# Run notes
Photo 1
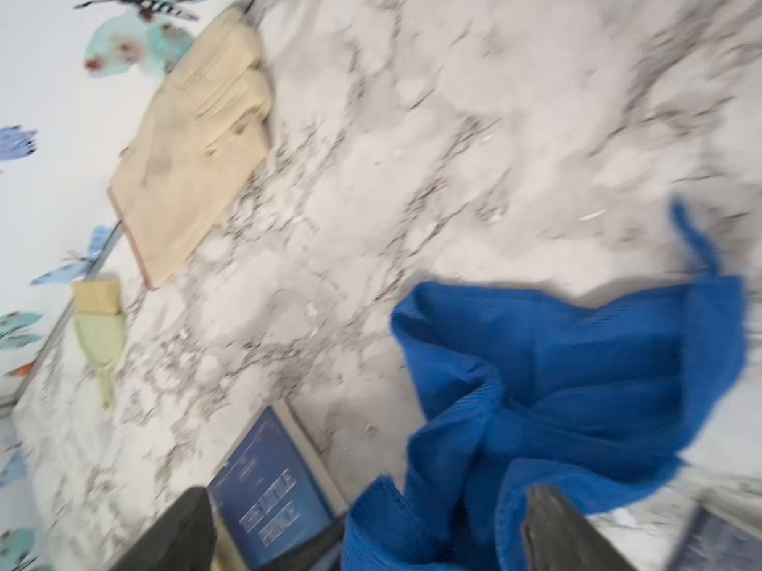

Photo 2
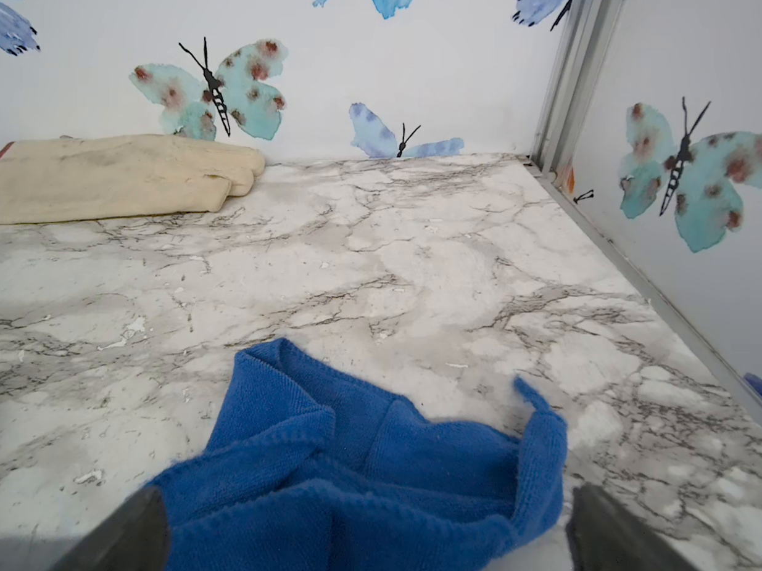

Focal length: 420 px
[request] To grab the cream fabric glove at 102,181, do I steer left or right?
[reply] Left
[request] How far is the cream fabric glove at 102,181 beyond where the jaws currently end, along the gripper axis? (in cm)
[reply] About 29.4 centimeters
